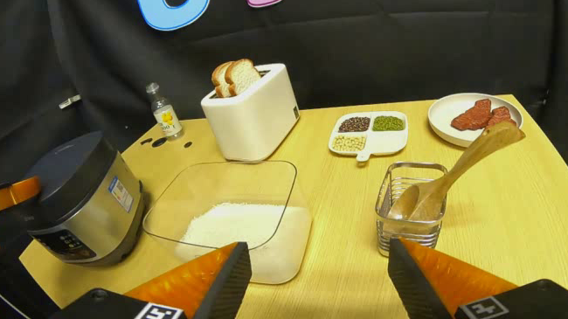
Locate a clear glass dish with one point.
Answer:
[231,217]

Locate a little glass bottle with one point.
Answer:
(162, 111)

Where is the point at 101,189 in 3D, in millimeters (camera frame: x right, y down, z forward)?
(-300, 66, 387)

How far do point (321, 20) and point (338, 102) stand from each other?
0.282m

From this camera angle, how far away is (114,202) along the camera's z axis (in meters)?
0.410

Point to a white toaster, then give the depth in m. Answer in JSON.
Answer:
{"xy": [254, 114], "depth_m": 0.538}

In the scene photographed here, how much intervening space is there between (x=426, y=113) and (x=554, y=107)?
549 mm

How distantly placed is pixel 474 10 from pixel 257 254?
0.834 m

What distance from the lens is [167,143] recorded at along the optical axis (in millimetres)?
813

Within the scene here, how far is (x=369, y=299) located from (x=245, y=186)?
265 millimetres

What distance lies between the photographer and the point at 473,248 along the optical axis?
282 mm

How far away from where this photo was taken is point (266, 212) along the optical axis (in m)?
0.441

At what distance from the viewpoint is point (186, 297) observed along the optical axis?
0.094 metres

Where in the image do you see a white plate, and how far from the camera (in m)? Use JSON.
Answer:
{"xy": [453, 121], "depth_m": 0.502}

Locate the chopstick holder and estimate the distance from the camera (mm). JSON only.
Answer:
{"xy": [410, 208], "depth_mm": 307}

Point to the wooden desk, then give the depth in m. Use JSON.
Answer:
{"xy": [523, 221], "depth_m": 0.273}

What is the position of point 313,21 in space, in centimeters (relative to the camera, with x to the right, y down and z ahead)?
(7.2, -42.0, 66.8)

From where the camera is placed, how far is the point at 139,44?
2.625 ft

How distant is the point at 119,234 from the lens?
405mm

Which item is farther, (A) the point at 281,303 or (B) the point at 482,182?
(B) the point at 482,182

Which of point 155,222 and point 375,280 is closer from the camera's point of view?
point 375,280

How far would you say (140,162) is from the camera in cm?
75.5

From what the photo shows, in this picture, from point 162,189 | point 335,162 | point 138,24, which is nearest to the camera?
point 335,162
